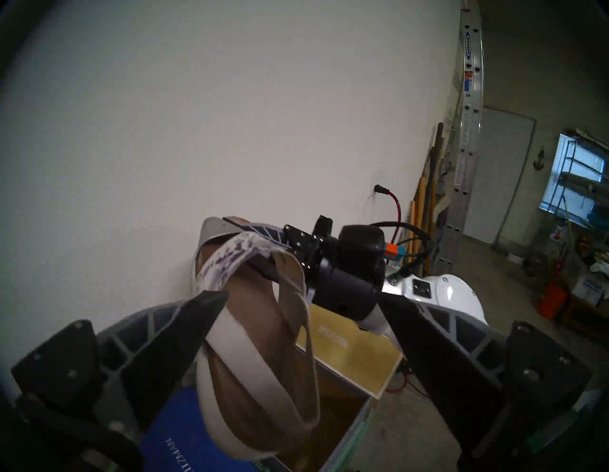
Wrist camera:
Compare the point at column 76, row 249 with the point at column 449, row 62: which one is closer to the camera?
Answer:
point at column 76, row 249
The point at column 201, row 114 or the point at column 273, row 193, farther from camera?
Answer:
point at column 273, row 193
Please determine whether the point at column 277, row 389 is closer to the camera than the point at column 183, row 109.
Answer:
Yep
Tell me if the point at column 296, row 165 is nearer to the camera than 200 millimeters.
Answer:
Nope
